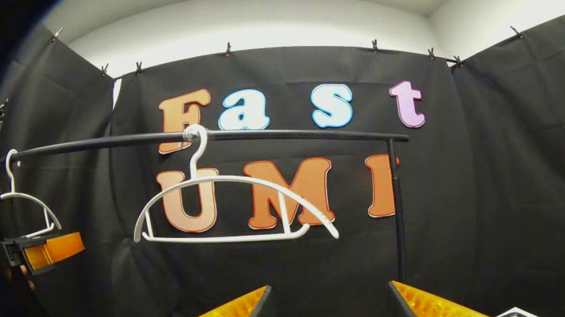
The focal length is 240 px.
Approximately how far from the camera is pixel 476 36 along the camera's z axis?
4.554 feet

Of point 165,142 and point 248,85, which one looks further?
point 248,85

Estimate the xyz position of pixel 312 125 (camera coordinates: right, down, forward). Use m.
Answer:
(0.137, -0.176, 1.083)

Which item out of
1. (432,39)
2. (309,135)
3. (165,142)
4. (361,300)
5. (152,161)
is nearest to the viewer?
(165,142)

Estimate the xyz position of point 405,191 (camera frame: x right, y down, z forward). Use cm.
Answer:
(60.7, 18.2, 102.1)

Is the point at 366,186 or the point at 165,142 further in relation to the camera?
the point at 366,186

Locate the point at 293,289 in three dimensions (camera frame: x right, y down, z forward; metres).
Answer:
(0.029, 0.707, 0.947)

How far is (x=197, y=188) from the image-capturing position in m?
1.038

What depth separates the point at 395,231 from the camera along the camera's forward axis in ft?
3.201

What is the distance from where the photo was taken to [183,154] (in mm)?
1076

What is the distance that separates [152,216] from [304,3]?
249.4 centimetres

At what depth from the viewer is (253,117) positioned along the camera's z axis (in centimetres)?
111.0

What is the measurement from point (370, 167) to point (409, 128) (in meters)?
0.348

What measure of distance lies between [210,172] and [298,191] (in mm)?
415

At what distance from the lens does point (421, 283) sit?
0.916 meters

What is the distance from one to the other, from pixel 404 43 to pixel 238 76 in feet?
6.073

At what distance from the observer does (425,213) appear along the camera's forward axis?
3.289 ft

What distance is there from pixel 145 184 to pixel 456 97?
1906mm

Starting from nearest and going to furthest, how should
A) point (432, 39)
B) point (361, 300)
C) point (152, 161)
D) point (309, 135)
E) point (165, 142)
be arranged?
point (165, 142)
point (309, 135)
point (361, 300)
point (152, 161)
point (432, 39)

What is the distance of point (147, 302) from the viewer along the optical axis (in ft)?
2.714

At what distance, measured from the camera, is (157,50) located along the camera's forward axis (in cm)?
133.2

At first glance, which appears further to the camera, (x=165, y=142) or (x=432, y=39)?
(x=432, y=39)

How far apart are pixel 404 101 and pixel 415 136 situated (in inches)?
9.10
